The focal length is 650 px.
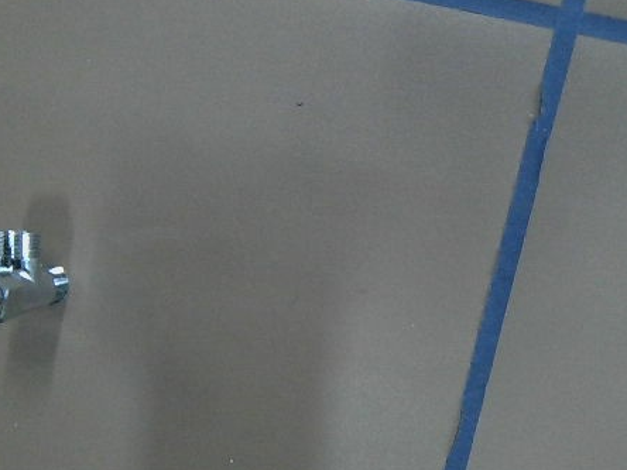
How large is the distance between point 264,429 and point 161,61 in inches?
7.12

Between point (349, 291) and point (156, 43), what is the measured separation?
5.75 inches

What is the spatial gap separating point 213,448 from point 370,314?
10.2 centimetres

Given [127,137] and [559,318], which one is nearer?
[559,318]

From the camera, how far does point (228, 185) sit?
310mm

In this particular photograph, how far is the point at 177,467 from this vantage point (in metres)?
0.319

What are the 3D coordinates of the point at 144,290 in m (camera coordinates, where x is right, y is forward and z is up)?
(-0.081, 0.317, -0.027)

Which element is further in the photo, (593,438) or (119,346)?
(119,346)

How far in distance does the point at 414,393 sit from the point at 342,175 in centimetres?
10.8

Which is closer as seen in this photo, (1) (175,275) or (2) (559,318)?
(2) (559,318)

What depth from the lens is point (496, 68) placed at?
29.2 cm

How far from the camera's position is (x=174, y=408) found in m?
0.318

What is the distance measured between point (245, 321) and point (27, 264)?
98mm

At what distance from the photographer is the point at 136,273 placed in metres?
0.317

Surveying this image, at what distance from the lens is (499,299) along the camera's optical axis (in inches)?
11.68

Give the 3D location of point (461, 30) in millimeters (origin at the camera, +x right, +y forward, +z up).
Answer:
(66, 294, 91)

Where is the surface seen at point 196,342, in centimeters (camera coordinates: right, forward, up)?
(-5.6, 31.5, -5.2)

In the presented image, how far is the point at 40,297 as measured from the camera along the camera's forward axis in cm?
29.5

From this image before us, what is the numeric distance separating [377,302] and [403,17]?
130 millimetres

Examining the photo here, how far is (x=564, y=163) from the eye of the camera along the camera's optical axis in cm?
29.0

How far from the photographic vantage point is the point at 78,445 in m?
0.324
